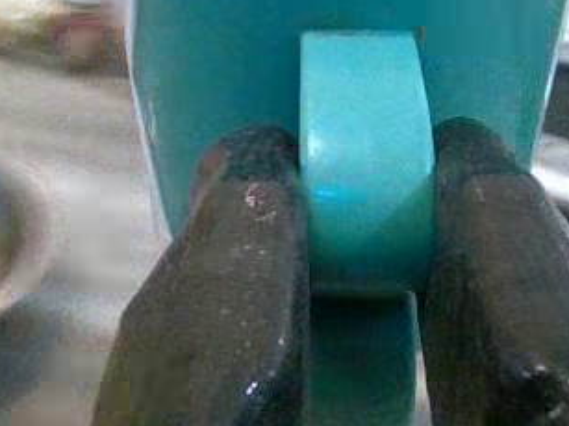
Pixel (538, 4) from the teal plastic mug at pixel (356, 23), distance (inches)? 1.2 in
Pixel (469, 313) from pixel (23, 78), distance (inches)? 19.2 in
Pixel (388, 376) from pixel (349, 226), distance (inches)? 1.1 in
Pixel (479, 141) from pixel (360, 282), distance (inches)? 0.9 in
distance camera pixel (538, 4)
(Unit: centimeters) 10.3 cm
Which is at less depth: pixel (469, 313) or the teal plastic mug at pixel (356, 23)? pixel (469, 313)
